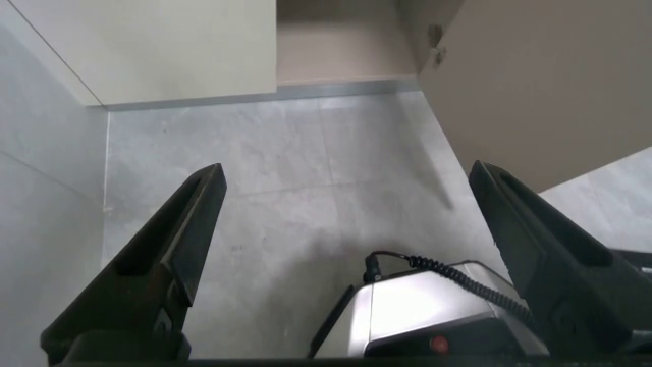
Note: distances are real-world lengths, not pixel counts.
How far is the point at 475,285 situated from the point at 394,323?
0.520ft

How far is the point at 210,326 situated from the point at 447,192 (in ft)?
2.297

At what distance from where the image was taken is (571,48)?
49.6 centimetres

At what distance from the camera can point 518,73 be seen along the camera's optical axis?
595 mm

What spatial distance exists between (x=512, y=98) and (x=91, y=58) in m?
0.803

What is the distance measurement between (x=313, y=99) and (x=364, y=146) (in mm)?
206

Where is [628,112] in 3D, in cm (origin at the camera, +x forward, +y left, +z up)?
(44.6, -41.0, 10.1)

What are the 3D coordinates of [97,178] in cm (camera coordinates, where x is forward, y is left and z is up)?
(77.3, 54.7, 1.9)

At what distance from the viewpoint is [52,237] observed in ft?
1.965

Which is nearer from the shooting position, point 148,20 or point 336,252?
point 148,20

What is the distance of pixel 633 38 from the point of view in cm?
42.1

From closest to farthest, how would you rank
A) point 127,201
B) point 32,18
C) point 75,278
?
point 32,18, point 75,278, point 127,201

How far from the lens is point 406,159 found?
0.953 metres

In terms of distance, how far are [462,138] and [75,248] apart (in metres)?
0.883

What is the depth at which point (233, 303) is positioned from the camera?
2.499 feet

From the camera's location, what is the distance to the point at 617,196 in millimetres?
999

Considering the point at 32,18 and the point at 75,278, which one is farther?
the point at 75,278

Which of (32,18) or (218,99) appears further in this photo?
(218,99)

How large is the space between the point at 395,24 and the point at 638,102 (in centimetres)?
64.9

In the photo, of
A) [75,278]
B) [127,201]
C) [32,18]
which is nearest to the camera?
[32,18]

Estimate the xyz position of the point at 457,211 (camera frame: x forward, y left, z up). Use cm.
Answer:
(91.5, -36.1, -6.8)

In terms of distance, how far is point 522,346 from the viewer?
1.765ft

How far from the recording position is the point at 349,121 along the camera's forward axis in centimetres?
97.1
